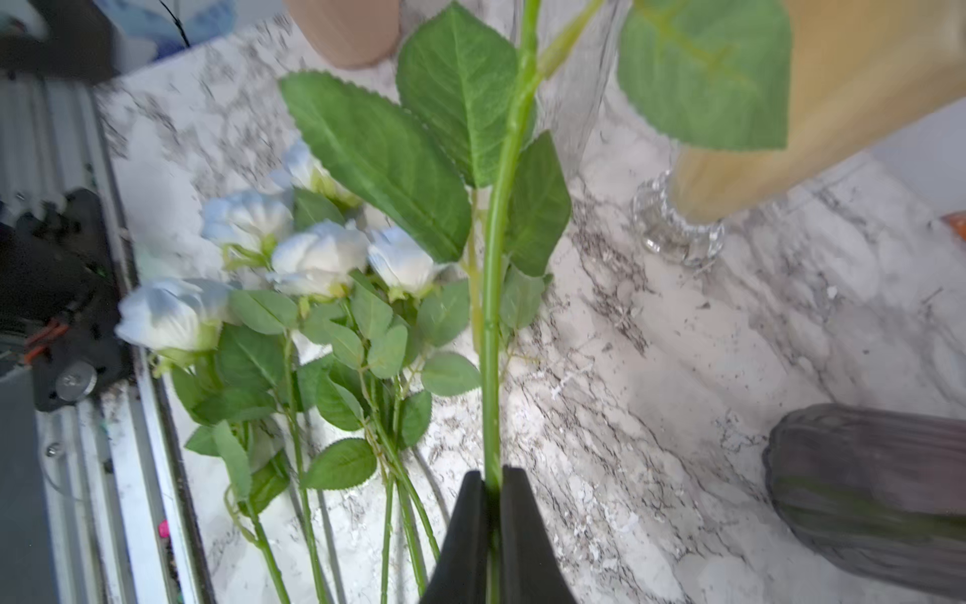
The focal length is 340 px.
How should the jaws travel relative to themselves to get to the tan pot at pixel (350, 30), in mm? Return JSON. Positive means right and down and forward.
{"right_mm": -136, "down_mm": -161, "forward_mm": 341}
Horizontally speaking, is the pale blue-white bloom at pixel (317, 258) right of the tool tip? Return JSON.
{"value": false}
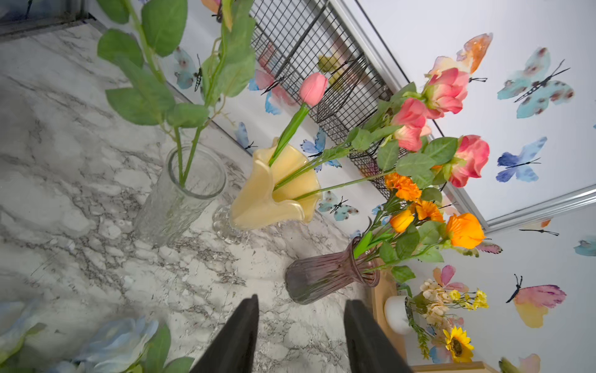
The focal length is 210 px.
How should the jaws travel relative to themselves to get to the pink bud at pixel (311, 92), in mm? Return JSON. Positive means right and down and forward.
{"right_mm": 16, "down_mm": -69, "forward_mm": 271}
Horizontally speaking, is the broad green leaf at pixel (164, 13) right of the tool tip? Return JSON.
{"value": false}
